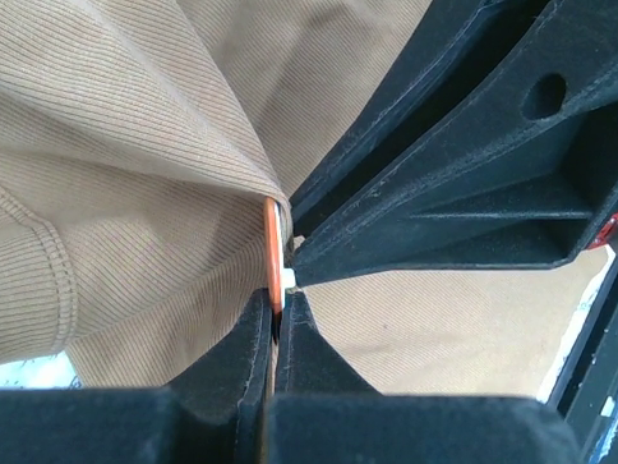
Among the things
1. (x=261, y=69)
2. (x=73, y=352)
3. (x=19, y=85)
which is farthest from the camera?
(x=261, y=69)

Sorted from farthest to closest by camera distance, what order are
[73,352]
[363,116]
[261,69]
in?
[261,69], [73,352], [363,116]

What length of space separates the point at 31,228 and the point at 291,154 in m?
0.108

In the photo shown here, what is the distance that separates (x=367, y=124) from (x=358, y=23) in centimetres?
10.7

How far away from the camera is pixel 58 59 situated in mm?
115

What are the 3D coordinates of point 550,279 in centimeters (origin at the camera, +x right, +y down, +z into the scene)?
(15.8, 3.1, 32.7)

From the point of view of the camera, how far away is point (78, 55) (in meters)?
0.117

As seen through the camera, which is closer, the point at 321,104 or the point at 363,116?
the point at 363,116

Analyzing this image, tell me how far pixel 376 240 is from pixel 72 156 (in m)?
0.092

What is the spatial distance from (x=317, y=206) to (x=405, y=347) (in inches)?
5.71

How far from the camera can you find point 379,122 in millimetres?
131

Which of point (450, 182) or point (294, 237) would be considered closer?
point (450, 182)

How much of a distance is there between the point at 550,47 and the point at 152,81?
0.090m

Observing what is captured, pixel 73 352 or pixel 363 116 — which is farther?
pixel 73 352

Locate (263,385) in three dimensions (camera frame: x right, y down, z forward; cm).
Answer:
(-0.7, 2.5, 8.2)

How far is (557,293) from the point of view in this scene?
13.13 inches

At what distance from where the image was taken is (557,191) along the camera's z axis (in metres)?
0.130

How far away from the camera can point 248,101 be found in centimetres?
19.8

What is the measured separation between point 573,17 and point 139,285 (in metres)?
0.129

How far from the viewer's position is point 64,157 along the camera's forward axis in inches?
6.21

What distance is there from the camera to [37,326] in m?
0.126

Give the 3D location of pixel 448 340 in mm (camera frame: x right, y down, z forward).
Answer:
(79, 62, 283)

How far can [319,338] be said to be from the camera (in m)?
0.105
